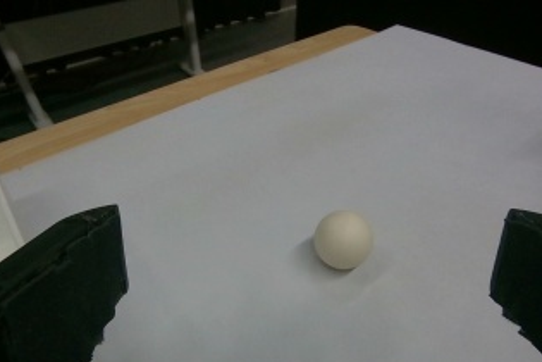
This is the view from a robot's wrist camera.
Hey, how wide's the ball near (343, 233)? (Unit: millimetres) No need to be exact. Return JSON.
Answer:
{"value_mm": 38}
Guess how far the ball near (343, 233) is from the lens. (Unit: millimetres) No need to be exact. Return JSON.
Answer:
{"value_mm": 243}
